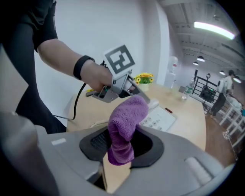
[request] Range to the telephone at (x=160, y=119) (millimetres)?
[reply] 203 millimetres
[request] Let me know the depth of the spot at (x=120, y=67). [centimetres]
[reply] 11.6 centimetres
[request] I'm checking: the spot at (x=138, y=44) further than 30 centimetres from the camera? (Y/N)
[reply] Y
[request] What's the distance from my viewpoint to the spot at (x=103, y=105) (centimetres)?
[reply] 38.1 centimetres
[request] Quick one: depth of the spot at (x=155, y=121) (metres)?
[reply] 0.205 metres
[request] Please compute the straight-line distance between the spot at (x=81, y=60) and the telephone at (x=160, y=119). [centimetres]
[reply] 33.5 centimetres
